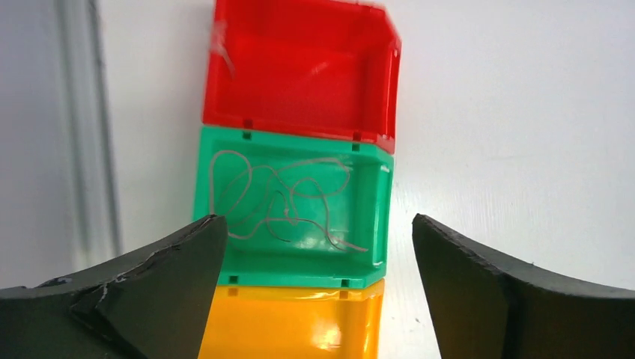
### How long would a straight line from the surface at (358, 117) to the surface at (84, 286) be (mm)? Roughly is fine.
310 mm

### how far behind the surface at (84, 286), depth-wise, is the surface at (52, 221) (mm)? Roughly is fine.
231 mm

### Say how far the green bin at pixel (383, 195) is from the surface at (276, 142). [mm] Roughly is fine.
123 mm

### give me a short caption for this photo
three colourful bins lined up below a gripper's dark fingers.

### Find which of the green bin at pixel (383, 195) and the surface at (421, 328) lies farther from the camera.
the surface at (421, 328)

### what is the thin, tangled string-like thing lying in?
the green bin

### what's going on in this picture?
a gripper with two dark fingers is above a row of red, green and orange bins on a pale surface, with a thin, tangled string-like thing in the green one.

